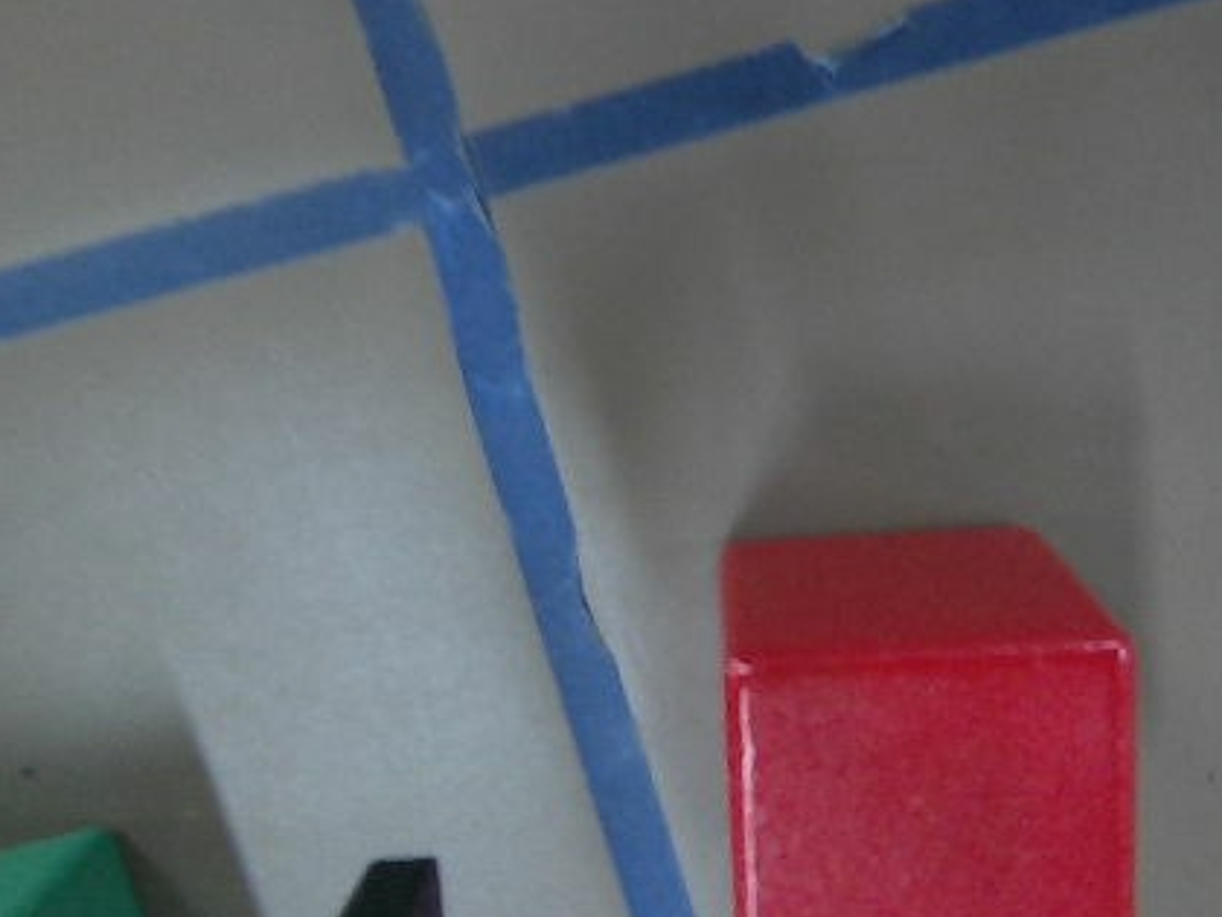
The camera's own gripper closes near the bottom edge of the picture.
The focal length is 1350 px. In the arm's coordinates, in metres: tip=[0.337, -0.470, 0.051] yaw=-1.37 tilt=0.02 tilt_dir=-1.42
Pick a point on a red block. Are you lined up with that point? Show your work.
Red block: at (929, 769)
Where the gripper would land: (842, 872)
Error right in the image ≈ 0.011 m
Error up in the image ≈ 0.012 m
Image right, in the arm's axes = (cos(yaw), sin(yaw)) = (cos(-1.37), sin(-1.37)) = (0.199, -0.980)
Image up, in the arm's axes = (-sin(yaw), cos(yaw)) = (0.980, 0.199)
Move = error right × image right + error up × image up = 0.011 × (0.199, -0.980) + 0.012 × (0.980, 0.199) = (0.014, -0.008) m
New position = tip + move = (0.337, -0.470) + (0.014, -0.008) = (0.351, -0.478) m
Length of the move = √(0.014² + (-0.008)²) = 0.016 m
Lined up (within 0.02 m)? 0.016 < 0.02, so yes
